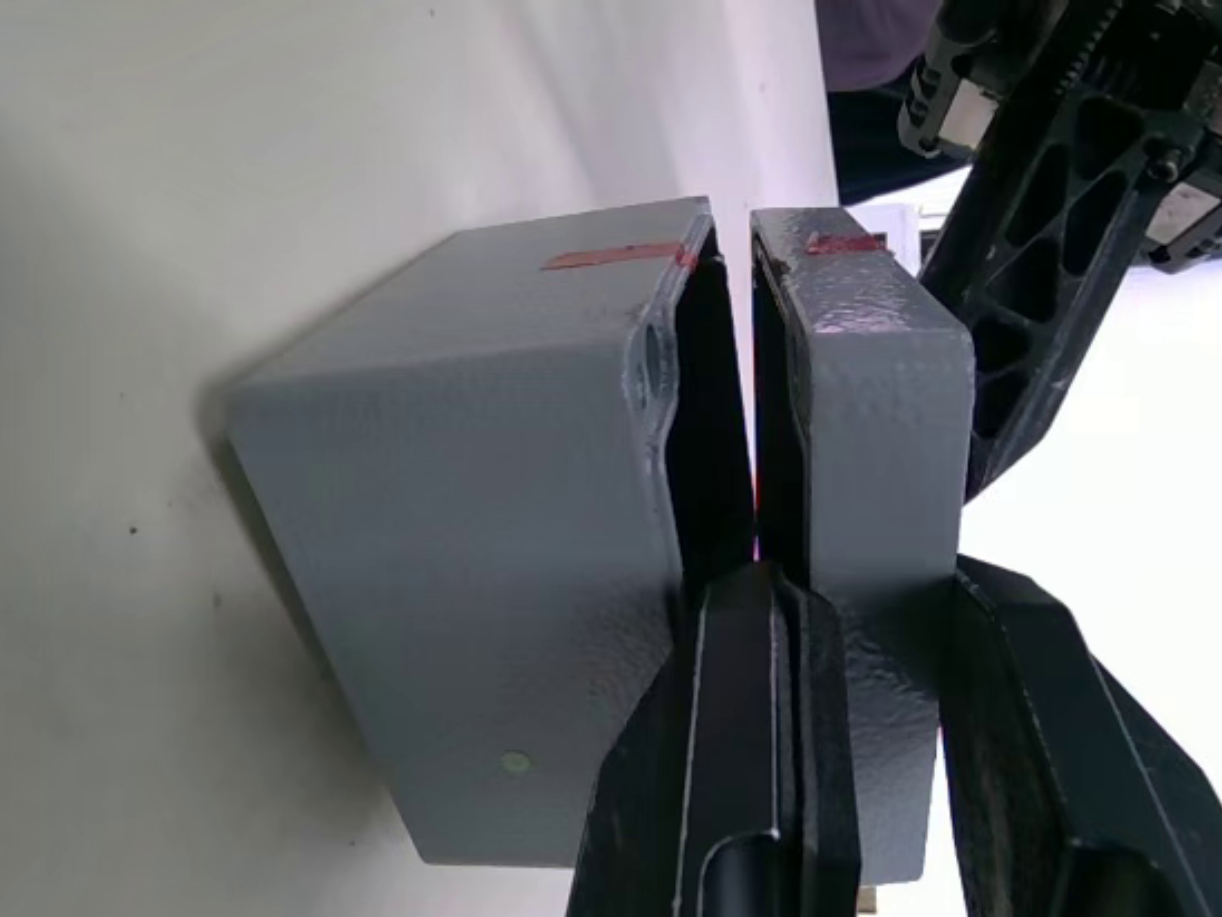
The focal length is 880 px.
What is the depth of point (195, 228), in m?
0.08
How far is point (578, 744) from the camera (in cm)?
9.8
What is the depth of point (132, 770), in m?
0.07
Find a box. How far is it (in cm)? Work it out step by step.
Location: (480, 538)
Edge pixels: (258, 507), (676, 540)
Apparent size = sqrt((676 - 258)^2 + (540 - 507)^2) = 419 px
Real size: about 4.2 cm
Depth = focal length * real size / apparent size = 880 * 4.2 / 419 = 8.8 cm
